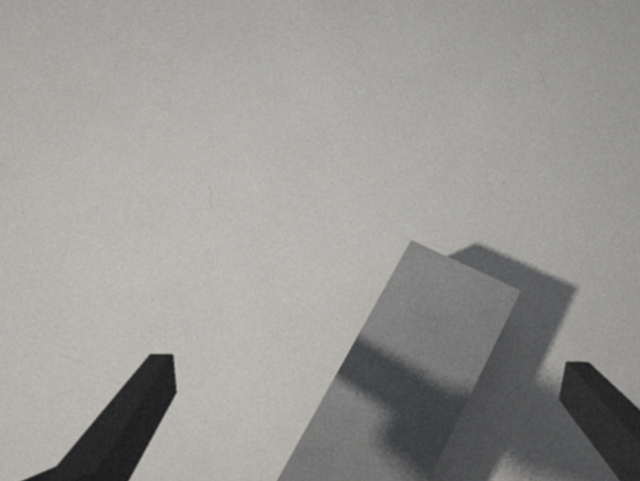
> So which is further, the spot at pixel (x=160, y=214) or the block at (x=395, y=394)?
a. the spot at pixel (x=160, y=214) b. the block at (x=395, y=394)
a
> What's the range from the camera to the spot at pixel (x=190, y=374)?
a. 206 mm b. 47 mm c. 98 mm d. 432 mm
a
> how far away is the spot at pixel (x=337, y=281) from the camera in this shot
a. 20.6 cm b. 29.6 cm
a
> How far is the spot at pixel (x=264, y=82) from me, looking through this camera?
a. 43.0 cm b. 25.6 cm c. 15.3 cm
b
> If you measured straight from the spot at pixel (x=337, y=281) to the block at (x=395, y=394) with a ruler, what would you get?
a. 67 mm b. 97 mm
a
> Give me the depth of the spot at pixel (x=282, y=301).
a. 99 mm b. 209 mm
b
